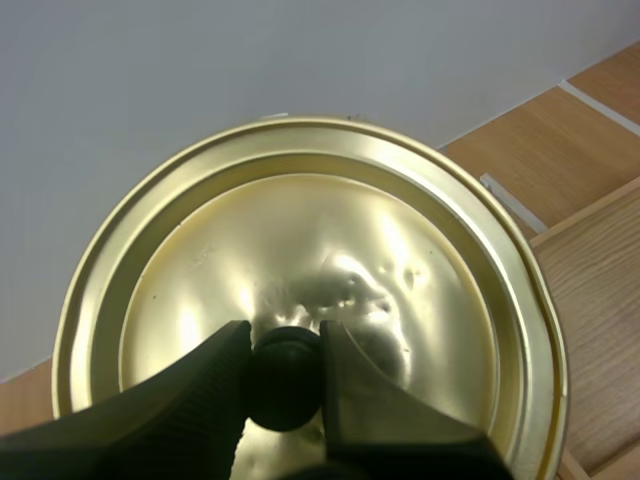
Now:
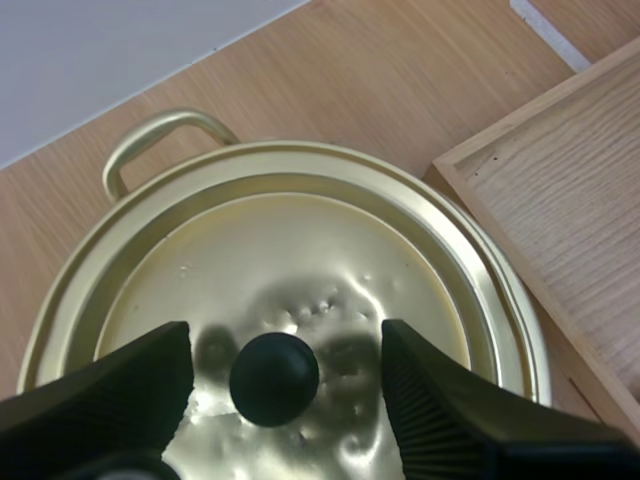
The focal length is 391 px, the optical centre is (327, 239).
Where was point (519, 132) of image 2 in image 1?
hidden
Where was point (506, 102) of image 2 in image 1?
hidden
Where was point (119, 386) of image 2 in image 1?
on the gripper
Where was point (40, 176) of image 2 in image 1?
hidden
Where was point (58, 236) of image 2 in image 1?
hidden
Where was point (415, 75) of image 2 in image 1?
hidden
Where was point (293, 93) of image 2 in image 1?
hidden
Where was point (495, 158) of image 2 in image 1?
hidden
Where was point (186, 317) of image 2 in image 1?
hidden
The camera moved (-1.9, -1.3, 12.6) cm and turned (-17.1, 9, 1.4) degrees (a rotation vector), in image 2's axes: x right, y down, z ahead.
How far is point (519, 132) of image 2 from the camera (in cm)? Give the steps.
In image 1: hidden, so can't triangulate
Estimated depth: about 22.1 cm
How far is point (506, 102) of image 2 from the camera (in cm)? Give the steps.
In image 1: hidden, so can't triangulate
Estimated depth: about 24.0 cm
